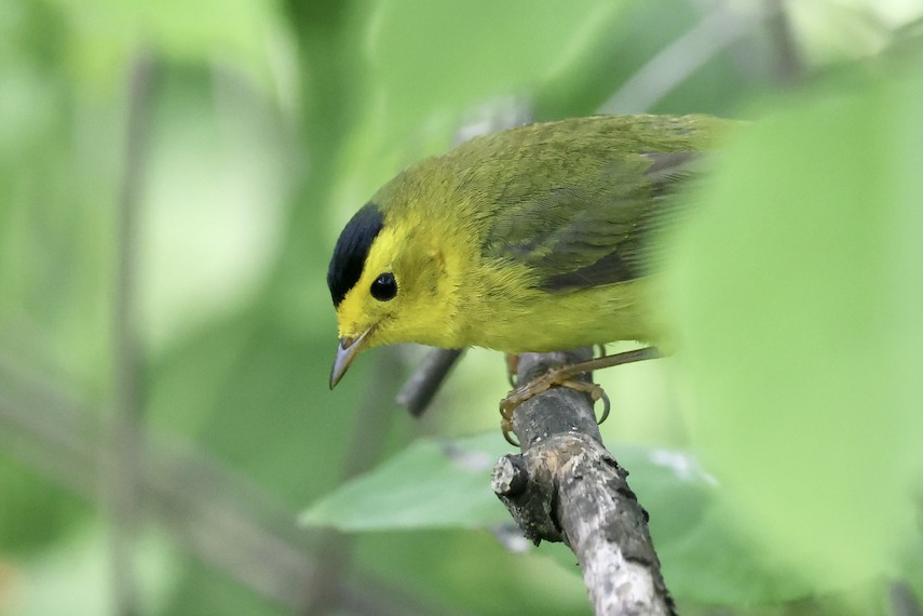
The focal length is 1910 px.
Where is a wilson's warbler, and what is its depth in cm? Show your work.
Position in the image: (514, 240)
Edges: (339, 310), (728, 123)
Span in the image = sqrt((728 - 339)**2 + (310 - 123)**2) = 432 px
Physical span ~ 8.0 cm
Distance from the camera = focal length * physical span / span in the image = 1910 * 8.0 / 432 = 35.4 cm
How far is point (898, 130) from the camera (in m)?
0.186
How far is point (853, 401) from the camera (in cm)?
17.7
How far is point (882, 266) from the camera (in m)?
0.179
